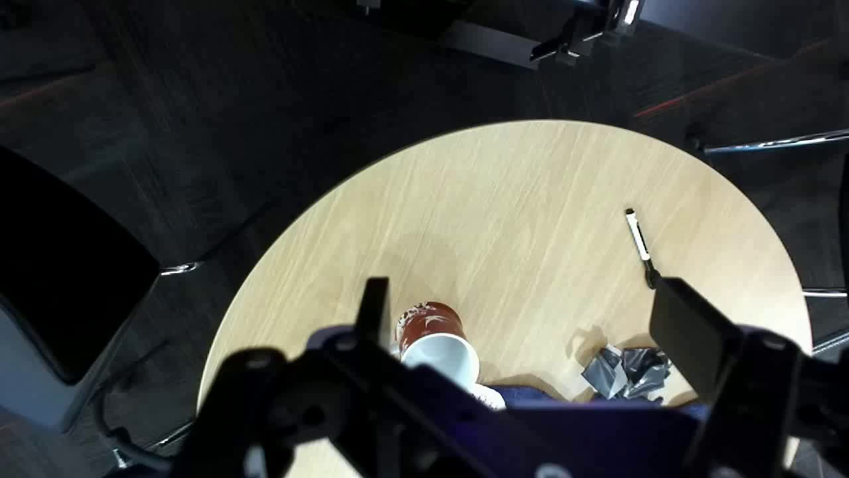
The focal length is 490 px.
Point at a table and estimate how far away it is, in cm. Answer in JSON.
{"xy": [504, 212], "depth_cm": 62.0}
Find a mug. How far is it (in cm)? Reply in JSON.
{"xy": [434, 340], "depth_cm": 60.3}
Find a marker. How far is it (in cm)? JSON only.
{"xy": [638, 240], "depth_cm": 64.1}
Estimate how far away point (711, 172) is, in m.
0.642
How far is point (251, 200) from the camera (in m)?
1.315
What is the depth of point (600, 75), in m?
1.339
